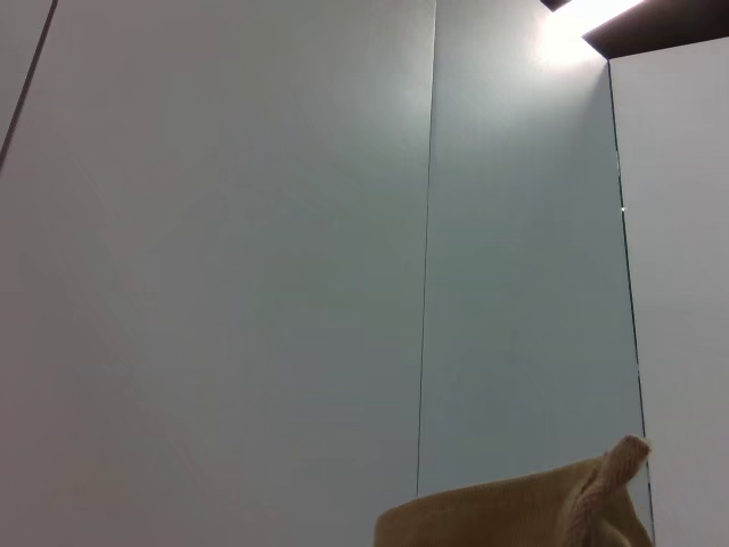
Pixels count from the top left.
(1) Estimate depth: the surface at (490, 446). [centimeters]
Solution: 68.9
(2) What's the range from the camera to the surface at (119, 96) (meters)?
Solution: 0.477
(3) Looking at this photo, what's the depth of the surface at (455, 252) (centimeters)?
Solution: 72.2
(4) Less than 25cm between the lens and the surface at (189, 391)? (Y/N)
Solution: N.
